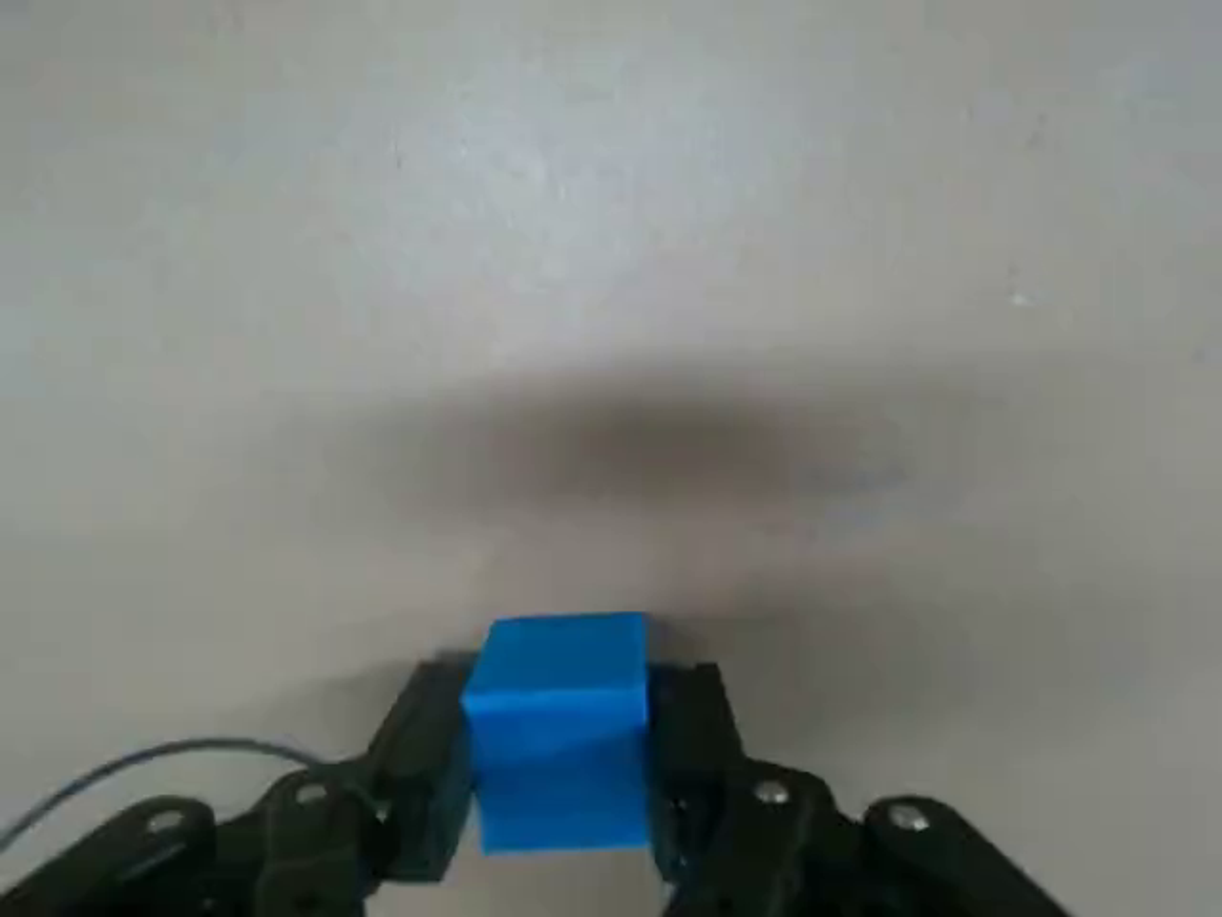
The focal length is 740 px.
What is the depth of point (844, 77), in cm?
14.6
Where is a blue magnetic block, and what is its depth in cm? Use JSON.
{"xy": [560, 728], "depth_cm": 12.7}
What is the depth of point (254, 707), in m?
0.17
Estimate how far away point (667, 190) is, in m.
0.15
